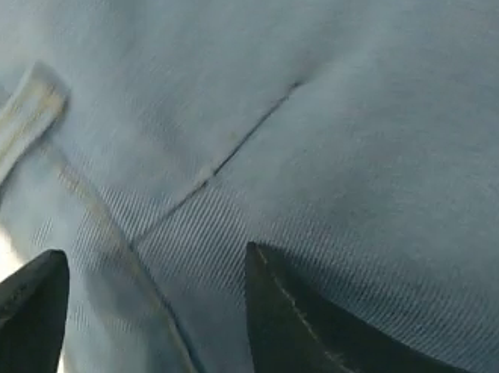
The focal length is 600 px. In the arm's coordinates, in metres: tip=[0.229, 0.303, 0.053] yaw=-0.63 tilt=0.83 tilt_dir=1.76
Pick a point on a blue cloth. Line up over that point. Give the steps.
Blue cloth: at (350, 43)
Spot straight below the gripper: (161, 258)
Gap right in the image ≈ 0.039 m
Gap up in the image ≈ 0.054 m
Image right, in the arm's axes = (cos(yaw), sin(yaw)) = (cos(-0.63), sin(-0.63)) = (0.808, -0.589)
Image up, in the arm's axes = (-sin(yaw), cos(yaw)) = (0.589, 0.808)
Move = gap right · image right + gap up · image up = 0.039 · (0.808, -0.589) + 0.054 · (0.589, 0.808) = (0.063, 0.021) m
Target = tip + move = (0.229, 0.303) + (0.063, 0.021) = (0.292, 0.324) m
Distance to move = √(0.063² + 0.021²) = 0.066 m
Lined up before moving (within 0.02 m)? 0.066 ≥ 0.02, so no
